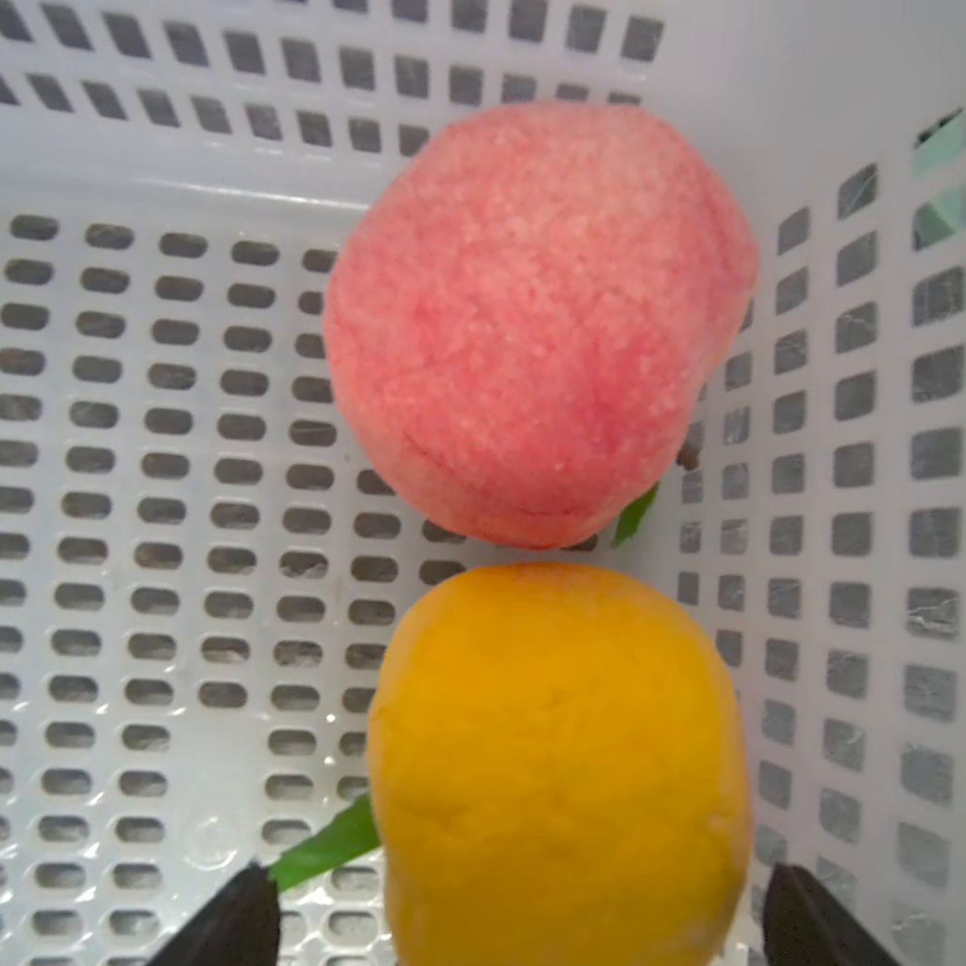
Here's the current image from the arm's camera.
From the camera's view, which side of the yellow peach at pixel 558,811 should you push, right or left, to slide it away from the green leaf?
left

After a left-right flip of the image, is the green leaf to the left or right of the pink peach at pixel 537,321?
right

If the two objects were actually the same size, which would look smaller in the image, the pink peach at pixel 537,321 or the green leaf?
the green leaf

